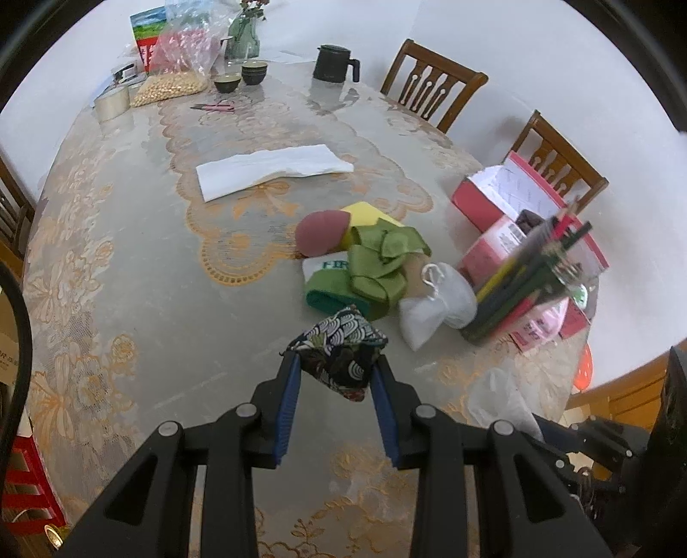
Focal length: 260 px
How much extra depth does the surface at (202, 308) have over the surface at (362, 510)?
Approx. 5.2cm.
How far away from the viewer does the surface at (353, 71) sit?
Approx. 52.1cm.
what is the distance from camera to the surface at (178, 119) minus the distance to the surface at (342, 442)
Approx. 16.5cm.
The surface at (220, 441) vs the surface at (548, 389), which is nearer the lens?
The surface at (220, 441).
